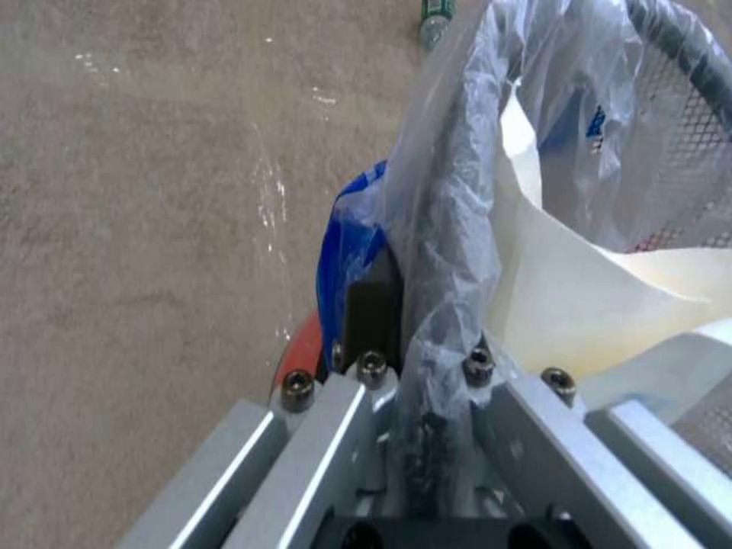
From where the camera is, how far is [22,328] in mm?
341

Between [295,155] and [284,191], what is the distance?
0.046 m

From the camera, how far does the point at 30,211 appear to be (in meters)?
0.370

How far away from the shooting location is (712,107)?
5.67 inches

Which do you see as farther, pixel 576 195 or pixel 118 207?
pixel 118 207

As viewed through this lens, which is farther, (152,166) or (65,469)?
(152,166)

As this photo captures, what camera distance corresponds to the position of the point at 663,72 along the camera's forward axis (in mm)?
144

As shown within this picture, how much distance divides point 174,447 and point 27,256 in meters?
0.198

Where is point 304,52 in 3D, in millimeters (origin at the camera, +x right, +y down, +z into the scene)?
(-90, -244, 555)

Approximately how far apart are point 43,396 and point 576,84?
436 mm

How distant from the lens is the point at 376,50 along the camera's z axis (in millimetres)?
611

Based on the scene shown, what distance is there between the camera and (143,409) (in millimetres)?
357

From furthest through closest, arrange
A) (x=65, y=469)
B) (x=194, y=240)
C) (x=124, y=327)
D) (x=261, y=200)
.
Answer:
1. (x=261, y=200)
2. (x=194, y=240)
3. (x=124, y=327)
4. (x=65, y=469)

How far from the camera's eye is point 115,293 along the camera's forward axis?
0.376 meters

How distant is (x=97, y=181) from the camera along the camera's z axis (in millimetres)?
400

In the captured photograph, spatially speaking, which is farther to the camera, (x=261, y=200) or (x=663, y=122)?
(x=261, y=200)

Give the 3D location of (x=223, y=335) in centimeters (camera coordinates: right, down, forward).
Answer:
(-15.3, 5.1, 40.3)

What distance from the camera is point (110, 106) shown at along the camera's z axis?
0.428m

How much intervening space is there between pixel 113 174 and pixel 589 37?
17.77 inches

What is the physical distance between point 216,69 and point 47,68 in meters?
0.179

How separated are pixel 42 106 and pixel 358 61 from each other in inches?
15.90

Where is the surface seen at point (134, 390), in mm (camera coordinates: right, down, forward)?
(-223, 86, 358)

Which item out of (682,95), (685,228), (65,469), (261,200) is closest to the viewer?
(682,95)
